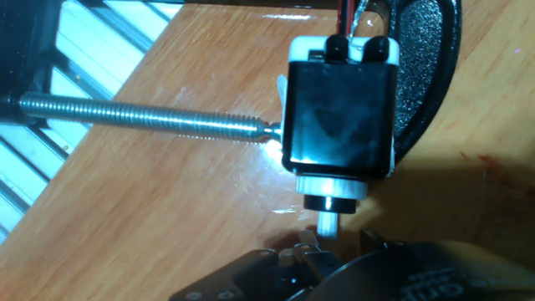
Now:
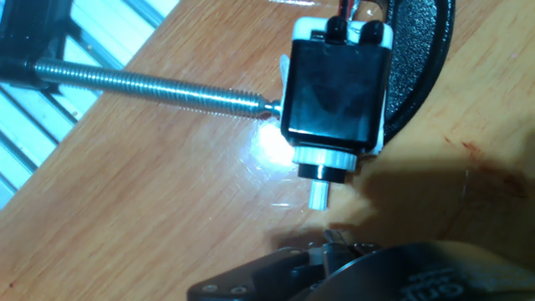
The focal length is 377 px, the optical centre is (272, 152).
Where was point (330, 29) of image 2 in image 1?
[330, 49]
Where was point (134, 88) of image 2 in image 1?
[124, 119]
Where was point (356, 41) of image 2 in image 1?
[359, 59]
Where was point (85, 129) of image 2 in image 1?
[77, 163]
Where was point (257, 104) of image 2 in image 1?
[255, 128]
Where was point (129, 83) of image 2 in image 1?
[118, 114]
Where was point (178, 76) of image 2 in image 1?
[171, 103]
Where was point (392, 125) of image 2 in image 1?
[402, 143]
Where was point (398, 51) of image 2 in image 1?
[403, 62]
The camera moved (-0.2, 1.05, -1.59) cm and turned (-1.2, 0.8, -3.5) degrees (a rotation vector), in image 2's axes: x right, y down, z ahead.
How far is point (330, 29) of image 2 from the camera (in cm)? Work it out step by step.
In image 1: (330, 49)
Lens distortion: small
Without the rotation = (330, 49) rotated by (1.2, -0.8, 3.5) degrees = (331, 44)
Disparity in y = 44 - 29 = 15 px
Pixels from centre = 44 - 152 = -108 px
Depth = (focal length * move down - pixels from centre * move ahead) / disparity = (377 * 1.05 - (-108) * (-1.59)) / 15 = (395.85 - 171.72) / 15 = 224.13 / 15 = 14.9 cm
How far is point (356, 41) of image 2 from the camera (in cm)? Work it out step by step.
In image 1: (359, 59)
Lens distortion: small
Without the rotation = (359, 59) rotated by (1.2, -0.8, 3.5) degrees = (360, 56)
Disparity in y = 56 - 41 = 15 px
Pixels from centre = 56 - 152 = -96 px
Depth = (focal length * move down - pixels from centre * move ahead) / disparity = (377 * 1.05 - (-96) * (-1.59)) / 15 = (395.85 - 152.64) / 15 = 243.21 / 15 = 16.2 cm
